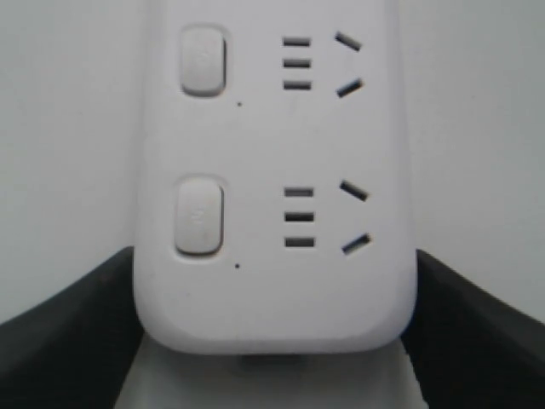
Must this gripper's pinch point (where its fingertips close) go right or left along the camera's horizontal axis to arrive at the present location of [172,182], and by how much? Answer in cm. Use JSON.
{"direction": "left", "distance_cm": 2.4}

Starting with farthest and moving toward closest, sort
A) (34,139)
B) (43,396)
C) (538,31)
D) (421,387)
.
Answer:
(538,31) > (34,139) > (421,387) > (43,396)

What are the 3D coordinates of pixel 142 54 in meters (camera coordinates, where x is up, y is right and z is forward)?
(0.043, -0.042, 0.137)

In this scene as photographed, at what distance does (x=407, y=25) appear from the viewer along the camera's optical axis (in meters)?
0.147

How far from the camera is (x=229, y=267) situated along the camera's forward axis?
0.092 meters

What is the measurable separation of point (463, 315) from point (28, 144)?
126mm

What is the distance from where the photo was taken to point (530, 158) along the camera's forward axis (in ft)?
0.463

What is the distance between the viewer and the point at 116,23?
138 millimetres

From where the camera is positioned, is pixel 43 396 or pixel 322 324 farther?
pixel 322 324

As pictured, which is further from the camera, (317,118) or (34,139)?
(34,139)

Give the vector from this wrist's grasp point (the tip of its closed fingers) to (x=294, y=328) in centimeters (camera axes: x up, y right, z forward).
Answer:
(0.1, 0.3, -3.0)

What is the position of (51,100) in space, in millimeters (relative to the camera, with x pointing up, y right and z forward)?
(26, -68, 132)

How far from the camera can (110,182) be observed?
5.04 inches

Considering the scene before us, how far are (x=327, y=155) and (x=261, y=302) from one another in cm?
3.7

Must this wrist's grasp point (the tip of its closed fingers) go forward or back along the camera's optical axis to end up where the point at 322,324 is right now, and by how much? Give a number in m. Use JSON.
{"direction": "back", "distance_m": 0.029}

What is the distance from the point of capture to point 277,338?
89 millimetres

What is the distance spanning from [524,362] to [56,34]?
15.0 cm

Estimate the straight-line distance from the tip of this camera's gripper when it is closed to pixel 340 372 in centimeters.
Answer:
2.9

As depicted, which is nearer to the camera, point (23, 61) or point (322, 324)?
point (322, 324)

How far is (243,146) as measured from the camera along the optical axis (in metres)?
0.099

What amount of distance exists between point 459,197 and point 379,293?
0.061 m

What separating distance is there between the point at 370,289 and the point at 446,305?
0.052ft

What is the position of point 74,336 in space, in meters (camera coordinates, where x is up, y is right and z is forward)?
(-0.025, -0.033, 0.072)

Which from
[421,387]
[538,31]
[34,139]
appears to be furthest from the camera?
[538,31]

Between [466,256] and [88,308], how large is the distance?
109 mm

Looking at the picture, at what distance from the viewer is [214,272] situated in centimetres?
9.1

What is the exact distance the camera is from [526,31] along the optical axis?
15.0 cm
